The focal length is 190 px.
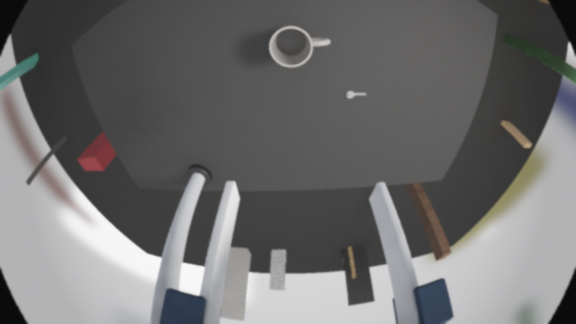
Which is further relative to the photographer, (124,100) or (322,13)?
(124,100)

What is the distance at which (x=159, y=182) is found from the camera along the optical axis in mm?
647

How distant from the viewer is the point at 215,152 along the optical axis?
21.43 inches

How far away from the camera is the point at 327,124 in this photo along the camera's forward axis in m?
0.478

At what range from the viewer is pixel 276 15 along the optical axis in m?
0.305

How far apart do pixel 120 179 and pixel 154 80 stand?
2.450m

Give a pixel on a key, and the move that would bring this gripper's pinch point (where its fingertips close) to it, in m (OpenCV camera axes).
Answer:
(353, 94), offset (0.146, -0.176, 0.324)

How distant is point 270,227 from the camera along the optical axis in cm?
234.9

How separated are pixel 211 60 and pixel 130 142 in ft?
1.460

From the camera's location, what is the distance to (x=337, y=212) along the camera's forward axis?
6.939ft

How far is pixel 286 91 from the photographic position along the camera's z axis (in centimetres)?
42.1

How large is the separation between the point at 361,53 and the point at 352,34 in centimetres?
4.8

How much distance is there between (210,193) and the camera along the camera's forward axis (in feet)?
6.310

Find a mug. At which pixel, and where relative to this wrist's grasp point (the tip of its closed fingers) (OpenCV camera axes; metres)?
(293, 46), offset (0.003, -0.256, 0.255)

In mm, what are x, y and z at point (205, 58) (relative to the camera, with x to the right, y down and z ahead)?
(-187, -236, 360)

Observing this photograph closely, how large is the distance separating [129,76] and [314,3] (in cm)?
50.8

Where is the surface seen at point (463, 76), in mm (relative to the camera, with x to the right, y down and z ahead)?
(504, -246, 338)

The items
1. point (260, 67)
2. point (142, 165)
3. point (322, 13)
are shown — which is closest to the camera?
point (322, 13)

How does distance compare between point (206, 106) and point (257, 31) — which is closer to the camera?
point (257, 31)
